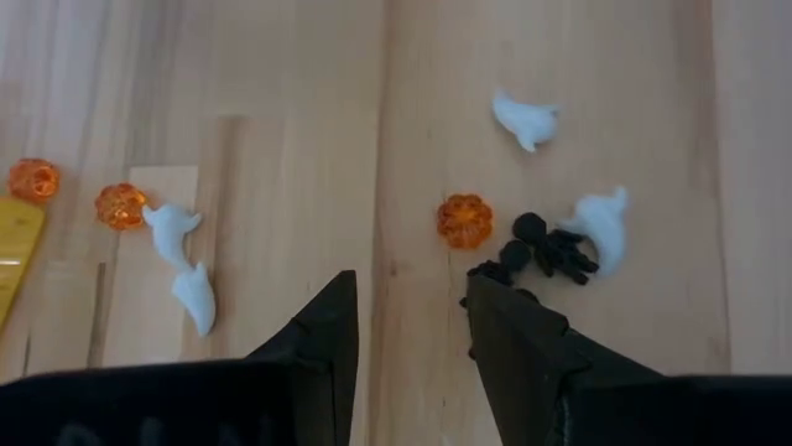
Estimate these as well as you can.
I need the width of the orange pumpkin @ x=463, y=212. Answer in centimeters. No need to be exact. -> About 2 cm, judging by the image.
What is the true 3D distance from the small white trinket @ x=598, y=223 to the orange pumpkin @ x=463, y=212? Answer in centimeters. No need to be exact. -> Roughly 5 cm in a straight line.
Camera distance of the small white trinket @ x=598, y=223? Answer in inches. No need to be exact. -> I'd estimate 6 in.
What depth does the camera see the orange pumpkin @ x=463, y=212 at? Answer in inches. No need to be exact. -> 6 in, roughly.
